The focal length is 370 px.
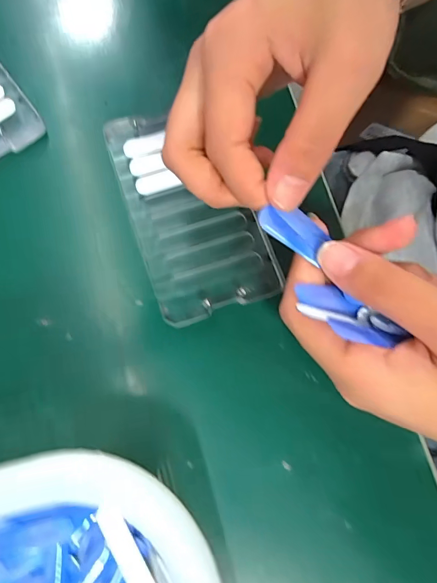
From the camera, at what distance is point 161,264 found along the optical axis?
19.7 centimetres

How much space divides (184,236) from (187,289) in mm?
29

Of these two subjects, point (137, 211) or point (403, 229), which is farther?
point (137, 211)

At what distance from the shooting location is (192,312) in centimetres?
20.0

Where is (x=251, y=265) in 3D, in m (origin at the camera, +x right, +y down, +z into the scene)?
(0.013, -0.017, 0.206)

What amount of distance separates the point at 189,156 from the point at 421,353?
0.117 meters

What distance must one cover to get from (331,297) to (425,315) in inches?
1.30

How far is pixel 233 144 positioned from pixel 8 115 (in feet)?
0.477

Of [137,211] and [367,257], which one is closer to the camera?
[367,257]

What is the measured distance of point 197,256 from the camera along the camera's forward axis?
0.201m

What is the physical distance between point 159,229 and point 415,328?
0.123 m

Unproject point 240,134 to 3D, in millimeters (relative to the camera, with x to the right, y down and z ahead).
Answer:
(6, -62, 140)

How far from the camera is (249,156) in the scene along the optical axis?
144mm

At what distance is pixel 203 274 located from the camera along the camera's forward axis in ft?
0.660

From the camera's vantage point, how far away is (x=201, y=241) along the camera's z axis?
0.202 metres

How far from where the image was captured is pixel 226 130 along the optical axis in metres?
0.138

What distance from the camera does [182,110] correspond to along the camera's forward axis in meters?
0.152

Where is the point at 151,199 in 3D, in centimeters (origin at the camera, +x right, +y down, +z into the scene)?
(-4.1, -5.4, 19.9)

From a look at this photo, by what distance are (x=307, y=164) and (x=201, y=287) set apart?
85mm

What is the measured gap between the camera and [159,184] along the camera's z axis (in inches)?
7.93
